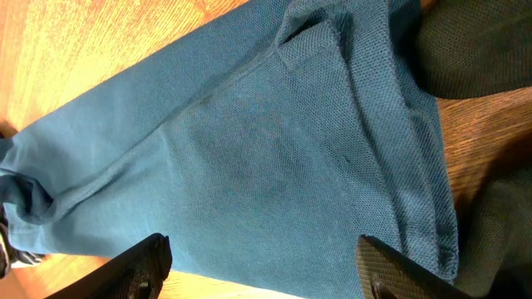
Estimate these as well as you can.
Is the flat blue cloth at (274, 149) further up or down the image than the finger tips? up
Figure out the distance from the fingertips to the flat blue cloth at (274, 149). 6.4 cm
